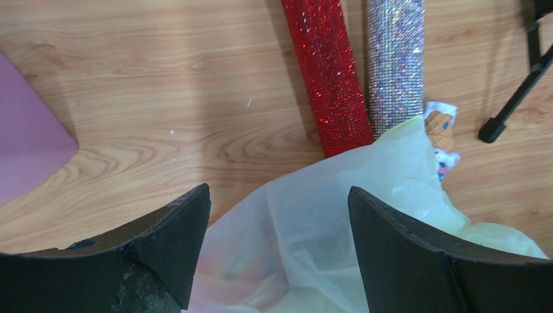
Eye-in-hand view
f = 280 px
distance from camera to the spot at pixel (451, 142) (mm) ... 219
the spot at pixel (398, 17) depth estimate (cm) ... 19.7
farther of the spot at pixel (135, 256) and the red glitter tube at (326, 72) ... red glitter tube at (326, 72)
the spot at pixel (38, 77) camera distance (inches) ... 7.9
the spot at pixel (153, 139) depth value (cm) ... 21.8
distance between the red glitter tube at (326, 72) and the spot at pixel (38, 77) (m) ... 0.207
